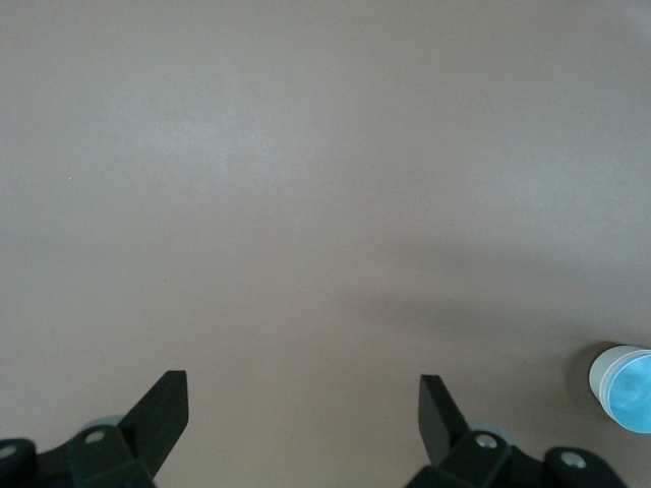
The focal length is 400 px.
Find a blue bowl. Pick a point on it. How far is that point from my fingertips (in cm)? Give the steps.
Where the fingertips would meet: pixel (303, 397), depth ≈ 16.4 cm
Blue bowl: pixel (626, 387), depth ≈ 54.4 cm
Ahead = object depth − fingertip depth = 54.4 − 16.4 = 38.0 cm
Right of the fingertips ≈ 42.4 cm
Down from the fingertips ≈ 13.2 cm
Straight-line distance = √(ahead² + right² + down²) = √(38.0² + 42.4² + 13.2²) = 58.4 cm
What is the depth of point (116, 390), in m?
0.631
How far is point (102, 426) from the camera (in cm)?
10.9
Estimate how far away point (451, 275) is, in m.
0.590
